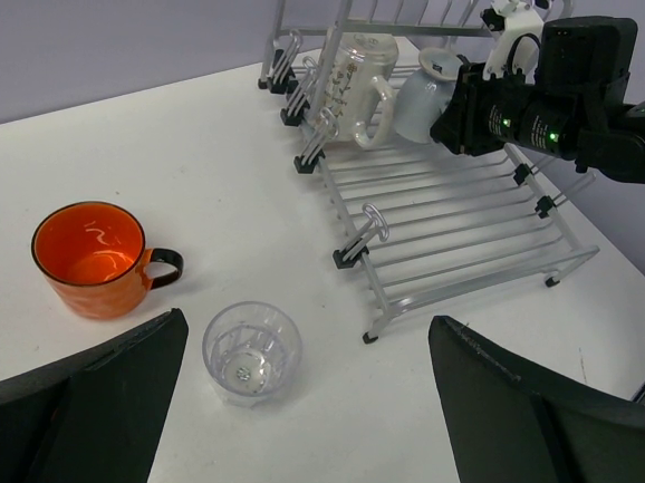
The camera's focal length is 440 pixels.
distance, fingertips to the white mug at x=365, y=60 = 42 centimetres
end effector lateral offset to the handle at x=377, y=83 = 6 centimetres to the right
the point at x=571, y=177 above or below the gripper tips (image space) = above
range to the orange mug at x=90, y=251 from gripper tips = 37 centimetres
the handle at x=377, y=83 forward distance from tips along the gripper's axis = 40 centimetres
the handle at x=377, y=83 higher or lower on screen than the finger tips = higher
